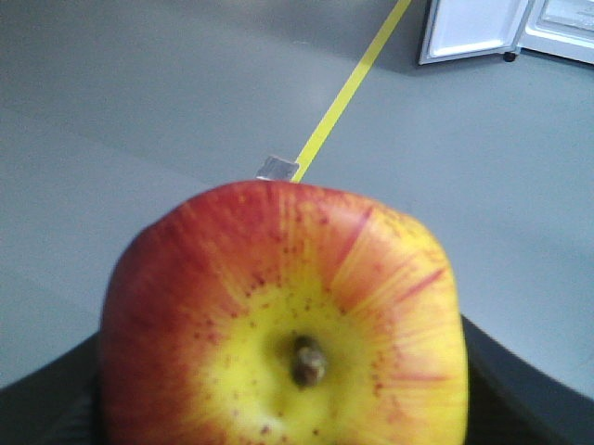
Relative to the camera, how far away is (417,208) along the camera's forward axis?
1.441 metres

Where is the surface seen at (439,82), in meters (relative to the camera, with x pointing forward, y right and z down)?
(1.751, 0.549, -0.480)

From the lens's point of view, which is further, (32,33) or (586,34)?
(32,33)

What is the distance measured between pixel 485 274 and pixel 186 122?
1159mm

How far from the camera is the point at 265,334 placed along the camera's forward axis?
0.284ft

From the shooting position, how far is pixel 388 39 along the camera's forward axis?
191.8 centimetres

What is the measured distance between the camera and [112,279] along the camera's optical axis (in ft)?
0.318

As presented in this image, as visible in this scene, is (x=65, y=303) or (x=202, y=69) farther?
(x=202, y=69)

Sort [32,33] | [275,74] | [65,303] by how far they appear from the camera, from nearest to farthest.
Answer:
[65,303] < [275,74] < [32,33]

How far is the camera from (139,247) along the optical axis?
9.3 centimetres

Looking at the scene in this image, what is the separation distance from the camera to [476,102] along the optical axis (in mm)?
1678

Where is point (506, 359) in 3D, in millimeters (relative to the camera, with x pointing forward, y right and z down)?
(93, 43, 31)

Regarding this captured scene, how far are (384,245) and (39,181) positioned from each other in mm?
1779

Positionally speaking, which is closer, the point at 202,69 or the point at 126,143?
the point at 126,143

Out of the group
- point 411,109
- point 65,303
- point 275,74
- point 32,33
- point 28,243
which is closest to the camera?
point 65,303

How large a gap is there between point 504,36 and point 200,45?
47.86 inches

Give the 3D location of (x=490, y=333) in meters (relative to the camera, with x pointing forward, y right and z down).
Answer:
(1.216, 0.514, 0.331)

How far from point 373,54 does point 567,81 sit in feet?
2.374

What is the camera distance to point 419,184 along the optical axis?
1.489 meters

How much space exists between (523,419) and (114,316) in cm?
7.4

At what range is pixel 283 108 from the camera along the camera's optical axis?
5.695 ft

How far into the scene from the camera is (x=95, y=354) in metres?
0.091

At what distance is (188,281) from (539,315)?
1349mm
